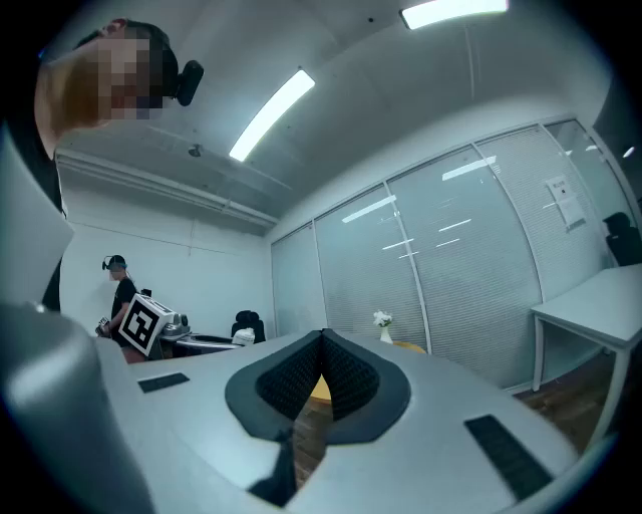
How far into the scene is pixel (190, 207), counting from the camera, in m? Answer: 1.96
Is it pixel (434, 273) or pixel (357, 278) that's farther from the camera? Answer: pixel (357, 278)
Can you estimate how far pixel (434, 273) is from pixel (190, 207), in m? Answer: 3.38
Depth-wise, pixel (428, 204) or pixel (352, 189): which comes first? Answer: pixel (428, 204)
